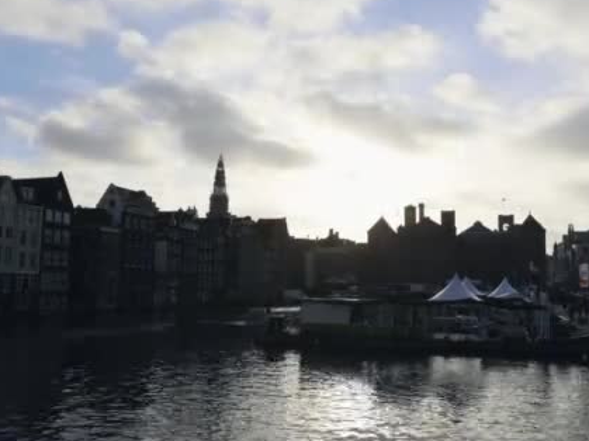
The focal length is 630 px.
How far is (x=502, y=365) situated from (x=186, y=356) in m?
24.7

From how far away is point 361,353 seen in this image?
5620cm

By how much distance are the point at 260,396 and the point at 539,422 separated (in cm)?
1458

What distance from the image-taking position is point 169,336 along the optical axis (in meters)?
65.6

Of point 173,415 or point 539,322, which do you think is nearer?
point 173,415

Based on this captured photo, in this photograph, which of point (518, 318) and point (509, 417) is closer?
point (509, 417)

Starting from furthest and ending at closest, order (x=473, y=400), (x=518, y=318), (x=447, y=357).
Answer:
(x=518, y=318)
(x=447, y=357)
(x=473, y=400)

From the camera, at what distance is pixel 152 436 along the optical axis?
25983 millimetres

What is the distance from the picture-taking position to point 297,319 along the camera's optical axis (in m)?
74.0

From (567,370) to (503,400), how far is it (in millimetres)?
14422

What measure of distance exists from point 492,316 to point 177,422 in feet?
148

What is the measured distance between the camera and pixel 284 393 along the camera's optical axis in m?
36.0

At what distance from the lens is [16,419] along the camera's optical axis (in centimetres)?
2806

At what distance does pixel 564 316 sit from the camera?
76.7m

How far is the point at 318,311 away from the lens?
206 ft

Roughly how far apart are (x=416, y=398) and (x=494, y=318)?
3358 cm

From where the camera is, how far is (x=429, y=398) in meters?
34.4

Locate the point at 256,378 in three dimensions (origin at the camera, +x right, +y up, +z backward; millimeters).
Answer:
(-2428, -10256, -41208)

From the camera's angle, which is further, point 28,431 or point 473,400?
point 473,400

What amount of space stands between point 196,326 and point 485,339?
37728mm

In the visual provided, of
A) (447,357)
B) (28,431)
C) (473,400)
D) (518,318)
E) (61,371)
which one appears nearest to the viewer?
(28,431)

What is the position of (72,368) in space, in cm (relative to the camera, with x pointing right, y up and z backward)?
(-1445, -969, -4224)

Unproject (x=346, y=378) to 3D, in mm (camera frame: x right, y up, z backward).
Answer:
(3499, -10578, -42139)
